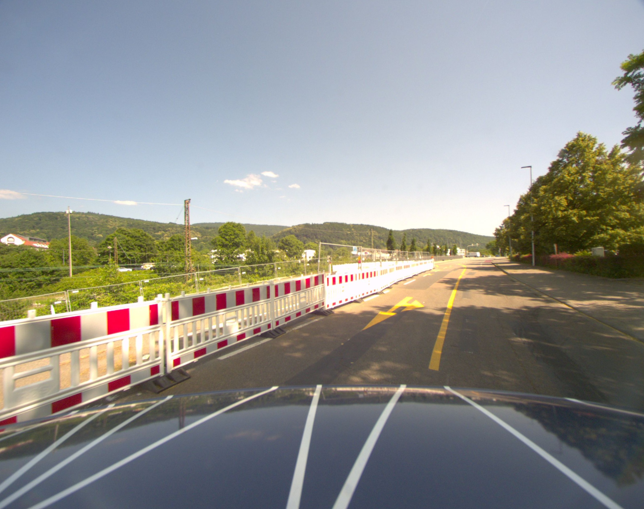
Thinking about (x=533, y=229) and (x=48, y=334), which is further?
(x=533, y=229)

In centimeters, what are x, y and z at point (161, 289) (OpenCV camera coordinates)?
(-1378, 305, 2111)

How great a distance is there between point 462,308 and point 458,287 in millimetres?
5485

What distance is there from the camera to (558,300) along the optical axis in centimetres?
897

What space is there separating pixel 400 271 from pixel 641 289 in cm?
959

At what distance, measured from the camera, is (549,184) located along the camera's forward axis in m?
25.4

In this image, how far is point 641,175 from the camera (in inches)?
416

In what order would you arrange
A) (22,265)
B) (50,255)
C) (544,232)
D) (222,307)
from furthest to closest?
(50,255) > (22,265) > (544,232) > (222,307)

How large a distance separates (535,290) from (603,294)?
223 cm

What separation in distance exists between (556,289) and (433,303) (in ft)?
22.8

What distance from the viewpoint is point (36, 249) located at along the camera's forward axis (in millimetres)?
65762

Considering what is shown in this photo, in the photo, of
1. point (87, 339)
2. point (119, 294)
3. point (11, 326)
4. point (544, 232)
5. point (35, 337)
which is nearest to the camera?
point (87, 339)

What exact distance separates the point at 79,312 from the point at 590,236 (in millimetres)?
39977

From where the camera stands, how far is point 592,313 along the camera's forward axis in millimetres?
6920

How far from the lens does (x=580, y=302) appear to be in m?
8.35

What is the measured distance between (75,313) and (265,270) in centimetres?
1542

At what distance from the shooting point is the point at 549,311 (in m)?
7.56

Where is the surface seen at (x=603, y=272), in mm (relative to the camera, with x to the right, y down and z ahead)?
(14570, 954, 13005)

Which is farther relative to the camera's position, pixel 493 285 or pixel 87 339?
pixel 493 285

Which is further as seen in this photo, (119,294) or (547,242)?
(547,242)

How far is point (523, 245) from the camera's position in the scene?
111 ft

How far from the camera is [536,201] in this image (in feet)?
75.7

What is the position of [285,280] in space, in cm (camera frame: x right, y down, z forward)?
(-381, 277, 2605)
